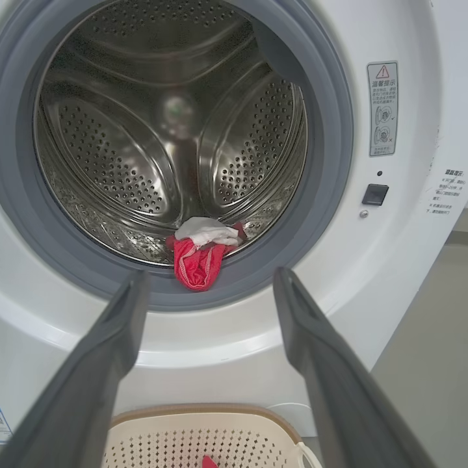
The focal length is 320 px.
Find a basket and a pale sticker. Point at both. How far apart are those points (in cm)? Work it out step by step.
Basket: pixel (162, 436), depth ≈ 47.9 cm
Pale sticker: pixel (382, 72), depth ≈ 26.9 cm
Gap in the image plane ≈ 49.0 cm
Depth gap = 47.9 - 26.9 = 21.0 cm
Straight-line distance = √(gap in the image plane² + depth gap²) = √(49.0² + 21.0²) = 53.3 cm
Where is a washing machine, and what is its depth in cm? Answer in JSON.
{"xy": [30, 127], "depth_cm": 29.3}
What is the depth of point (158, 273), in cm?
41.4
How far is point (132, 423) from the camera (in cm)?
45.2
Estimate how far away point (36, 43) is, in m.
0.236
